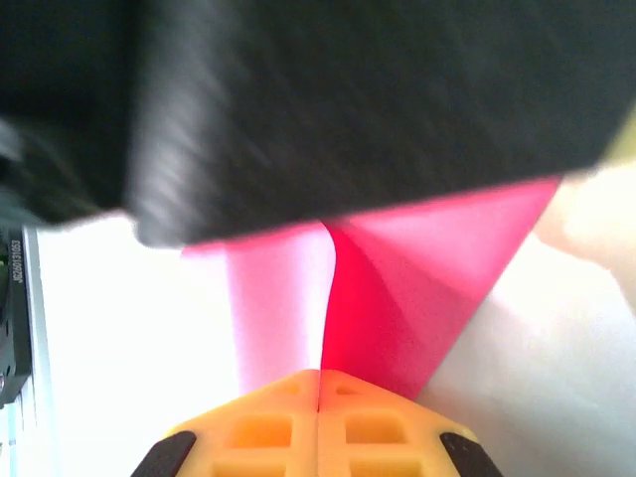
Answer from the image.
Query: What is the true 3D distance from point x=406, y=222 to point x=250, y=399, in cm? No need to be exact. Number only.
Result: 5
Query: Work out which of point x=49, y=336 and point x=406, y=222 is closer to the camera.
Result: point x=406, y=222
Query: quick q: point x=83, y=437 farther from cam than point x=250, y=399? (Y/N)
Result: Y
Query: Which one is less deep in the scene, point x=1, y=369 or point x=571, y=273?
Result: point x=571, y=273
